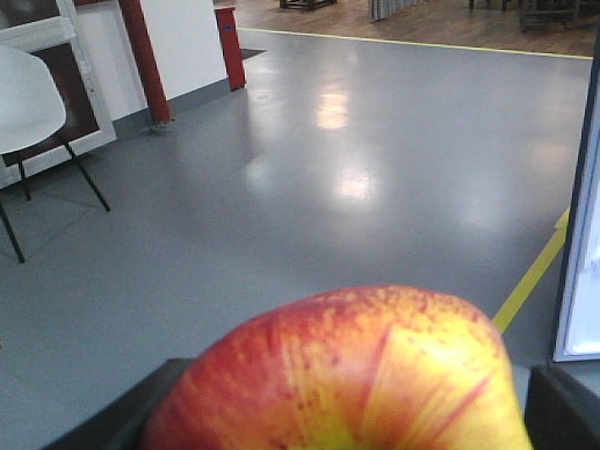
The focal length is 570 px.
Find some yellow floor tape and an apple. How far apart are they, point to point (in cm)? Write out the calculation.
Yellow floor tape: at (534, 273), depth ≈ 211.7 cm
Apple: at (348, 423), depth ≈ 8.7 cm
Gap in the image plane ≈ 62.3 cm
Depth gap = 211.7 - 8.7 = 203.0 cm
Straight-line distance = √(gap in the image plane² + depth gap²) = √(62.3² + 203.0²) = 212.3 cm
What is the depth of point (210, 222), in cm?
263.5
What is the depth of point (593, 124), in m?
1.262
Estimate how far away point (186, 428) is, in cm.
9.0
